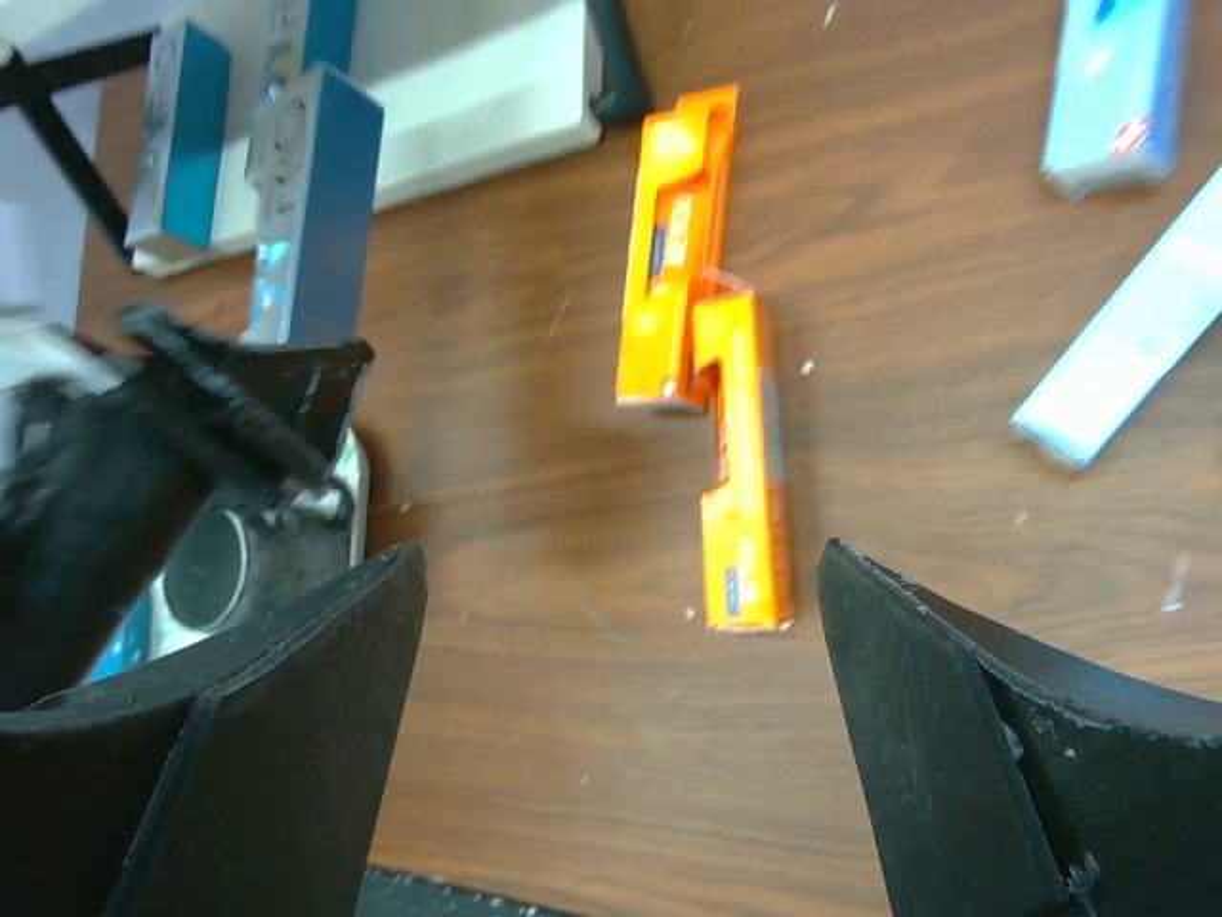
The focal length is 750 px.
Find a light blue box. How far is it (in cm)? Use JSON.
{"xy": [1114, 123], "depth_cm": 29.3}
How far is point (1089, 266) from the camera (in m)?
0.325
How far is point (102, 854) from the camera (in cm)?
6.2
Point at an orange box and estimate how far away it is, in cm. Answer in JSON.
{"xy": [684, 142], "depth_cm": 39.9}
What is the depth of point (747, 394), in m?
0.352
